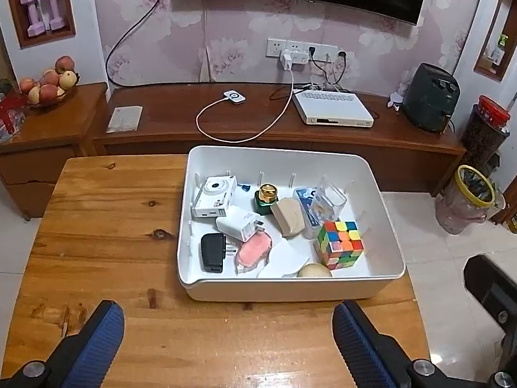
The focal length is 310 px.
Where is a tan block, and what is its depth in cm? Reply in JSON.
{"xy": [288, 216], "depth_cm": 47.5}
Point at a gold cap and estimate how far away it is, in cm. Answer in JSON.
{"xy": [266, 197], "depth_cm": 49.6}
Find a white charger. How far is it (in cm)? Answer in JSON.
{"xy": [242, 226], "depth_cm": 44.9}
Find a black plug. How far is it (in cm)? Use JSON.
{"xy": [212, 253], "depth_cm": 44.4}
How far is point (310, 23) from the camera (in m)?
1.10
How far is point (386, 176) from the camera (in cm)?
135.7
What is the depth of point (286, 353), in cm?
38.1
